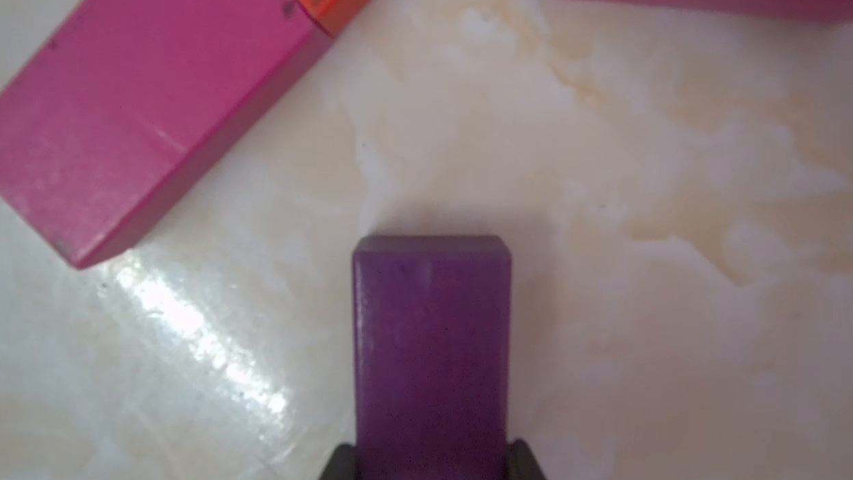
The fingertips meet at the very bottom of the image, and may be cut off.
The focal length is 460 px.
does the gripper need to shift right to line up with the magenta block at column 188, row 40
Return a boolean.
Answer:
false
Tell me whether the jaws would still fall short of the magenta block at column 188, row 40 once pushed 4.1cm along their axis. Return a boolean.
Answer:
false
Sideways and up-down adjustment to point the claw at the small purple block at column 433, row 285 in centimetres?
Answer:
right 0.2cm, up 4.1cm
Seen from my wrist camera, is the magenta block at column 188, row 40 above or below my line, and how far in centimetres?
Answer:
up 7.7cm
